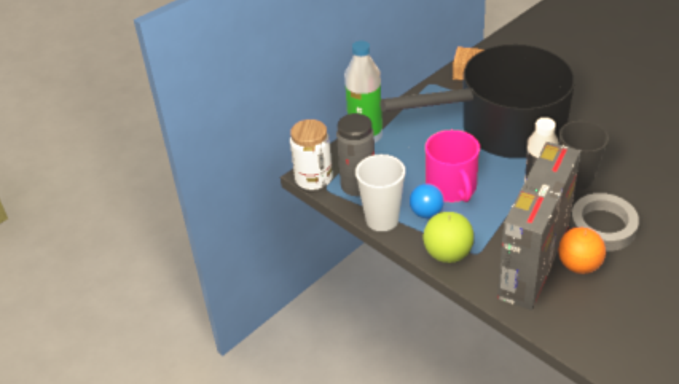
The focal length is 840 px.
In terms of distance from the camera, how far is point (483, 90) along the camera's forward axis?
1585 mm

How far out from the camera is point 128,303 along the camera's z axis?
236.7cm

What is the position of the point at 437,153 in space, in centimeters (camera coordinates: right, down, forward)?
(16.9, -6.6, 143.6)

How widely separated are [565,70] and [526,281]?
0.480 metres

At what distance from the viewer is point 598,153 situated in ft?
4.405

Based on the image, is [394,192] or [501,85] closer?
[394,192]

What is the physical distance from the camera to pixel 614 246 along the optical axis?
4.247 feet

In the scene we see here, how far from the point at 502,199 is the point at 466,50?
1.306 feet

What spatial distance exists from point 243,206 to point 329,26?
46.0 cm

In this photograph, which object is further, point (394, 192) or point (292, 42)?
point (292, 42)

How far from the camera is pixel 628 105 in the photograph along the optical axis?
1.563m

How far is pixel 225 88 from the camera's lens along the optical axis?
1.766m

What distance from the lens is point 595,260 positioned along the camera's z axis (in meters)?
1.233

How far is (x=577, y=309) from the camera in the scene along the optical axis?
4.018 ft

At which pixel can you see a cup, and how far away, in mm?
(381, 198), 1305 mm

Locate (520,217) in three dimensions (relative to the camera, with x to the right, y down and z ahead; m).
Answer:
(0.249, 0.036, 1.143)

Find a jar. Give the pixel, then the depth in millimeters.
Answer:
(353,148), 1350 millimeters

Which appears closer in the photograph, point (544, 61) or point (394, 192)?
point (394, 192)

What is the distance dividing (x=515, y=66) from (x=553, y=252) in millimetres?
443
